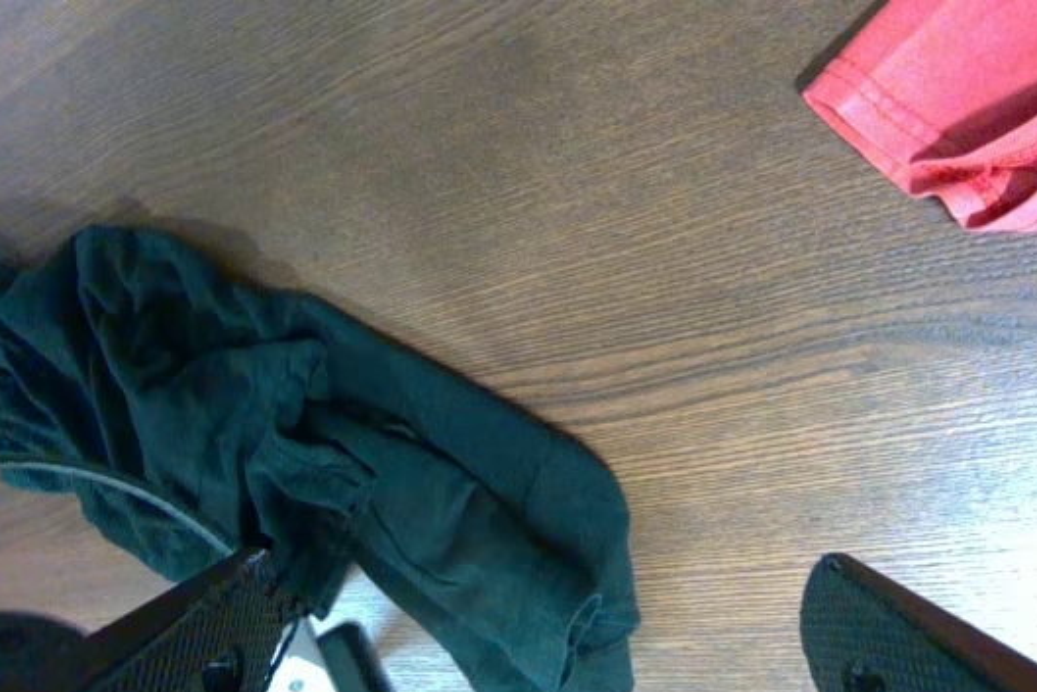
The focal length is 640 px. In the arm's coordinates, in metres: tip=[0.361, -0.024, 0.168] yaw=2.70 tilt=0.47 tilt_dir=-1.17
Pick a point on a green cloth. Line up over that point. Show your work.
Green cloth: pixel (200, 381)
Going straight down, the gripper lands at: (697, 388)
Error right in the picture ~ -0.257 m
Error up in the picture ~ -0.012 m
Picture right, in the arm's axes = (cos(yaw), sin(yaw)) = (cos(2.70), sin(2.70)) = (-0.904, 0.427)
Picture up, in the arm's axes = (-sin(yaw), cos(yaw)) = (-0.427, -0.904)
Move = error right * picture right + error up * picture up = -0.257 * (-0.904, 0.427) + (-0.012) * (-0.427, -0.904) = (0.237, -0.099) m
New position = tip + move = (0.361, -0.024) + (0.237, -0.099) = (0.598, -0.123) m
Length of the move = sqrt(0.237**2 + (-0.099)**2) = 0.257 m
Already lined up (within 0.02 m)? 0.257 >= 0.02, so no
